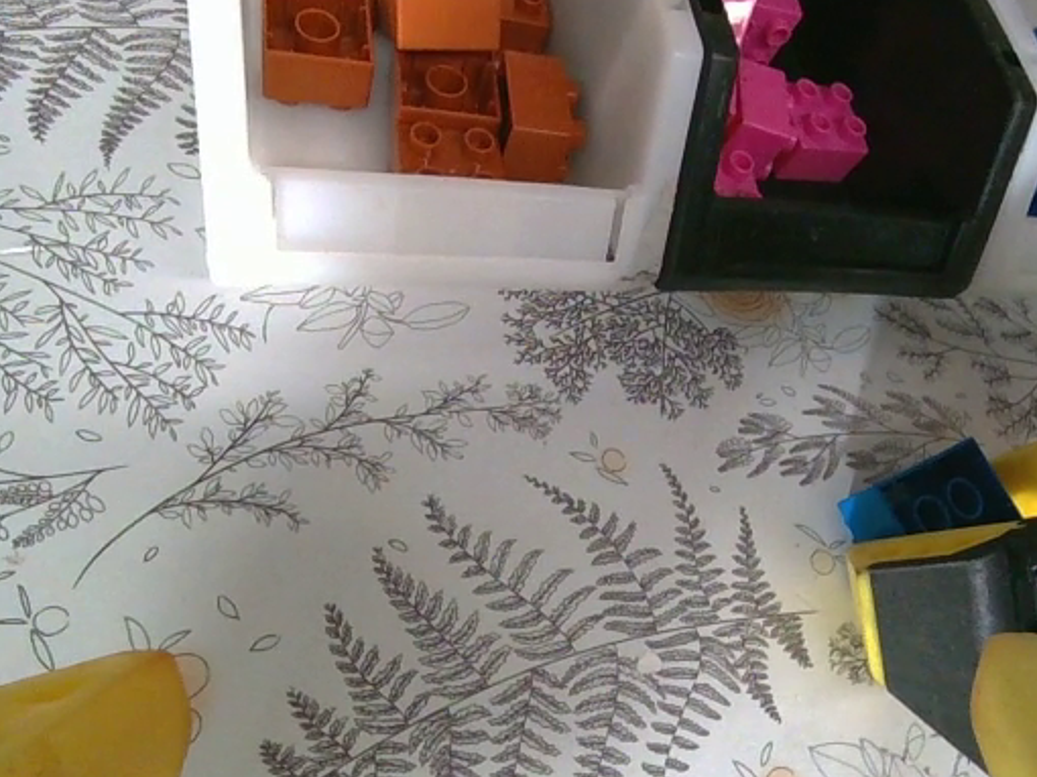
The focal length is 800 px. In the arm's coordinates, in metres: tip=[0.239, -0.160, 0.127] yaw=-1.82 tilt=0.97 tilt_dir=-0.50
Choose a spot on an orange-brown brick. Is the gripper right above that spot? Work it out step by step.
Orange-brown brick: at (320, 62)
Spot straight below the gripper: (419, 745)
Offset right in the picture ~ -0.047 m
Offset up in the picture ~ 0.181 m
Picture right, in the arm's axes = (cos(yaw), sin(yaw)) = (cos(-1.82), sin(-1.82)) = (-0.247, -0.969)
Picture up, in the arm's axes = (-sin(yaw), cos(yaw)) = (0.969, -0.247)
Move = offset right * picture right + offset up * picture up = -0.047 * (-0.247, -0.969) + 0.181 * (0.969, -0.247) = (0.187, 0.001) m
Target = tip + move = (0.239, -0.160) + (0.187, 0.001) = (0.426, -0.159) m
Distance to move = sqrt(0.187**2 + 0.001**2) = 0.187 m
Lined up (within 0.02 m)? 0.187 >= 0.02, so no
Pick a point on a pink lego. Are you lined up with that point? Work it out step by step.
Pink lego: at (830, 149)
Spot straight below the gripper: (419, 745)
Offset right in the picture ~ 0.134 m
Offset up in the picture ~ 0.202 m
Picture right, in the arm's axes = (cos(yaw), sin(yaw)) = (cos(-1.82), sin(-1.82)) = (-0.247, -0.969)
Picture up, in the arm's axes = (-sin(yaw), cos(yaw)) = (0.969, -0.247)
Move = offset right * picture right + offset up * picture up = 0.134 * (-0.247, -0.969) + 0.202 * (0.969, -0.247) = (0.163, -0.180) m
Target = tip + move = (0.239, -0.160) + (0.163, -0.180) = (0.402, -0.340) m
Distance to move = sqrt(0.163**2 + (-0.180)**2) = 0.243 m
Lined up (within 0.02 m)? 0.243 >= 0.02, so no
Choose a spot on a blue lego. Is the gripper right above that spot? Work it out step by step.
Blue lego: at (952, 489)
Spot straight below the gripper: (419, 745)
Offset right in the picture ~ 0.157 m
Offset up in the picture ~ 0.072 m
Picture right, in the arm's axes = (cos(yaw), sin(yaw)) = (cos(-1.82), sin(-1.82)) = (-0.247, -0.969)
Picture up, in the arm's axes = (-sin(yaw), cos(yaw)) = (0.969, -0.247)
Move = offset right * picture right + offset up * picture up = 0.157 * (-0.247, -0.969) + 0.072 * (0.969, -0.247) = (0.031, -0.170) m
Target = tip + move = (0.239, -0.160) + (0.031, -0.170) = (0.270, -0.330) m
Distance to move = sqrt(0.031**2 + (-0.170)**2) = 0.173 m
Lined up (within 0.02 m)? 0.173 >= 0.02, so no
